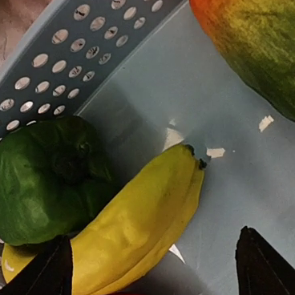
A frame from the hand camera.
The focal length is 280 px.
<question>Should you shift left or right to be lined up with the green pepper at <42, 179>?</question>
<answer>I'd say left.</answer>
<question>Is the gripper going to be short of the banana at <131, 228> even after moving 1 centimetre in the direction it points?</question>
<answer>yes</answer>
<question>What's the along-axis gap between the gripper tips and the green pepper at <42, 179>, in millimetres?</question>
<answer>38 millimetres in the pointing direction.</answer>
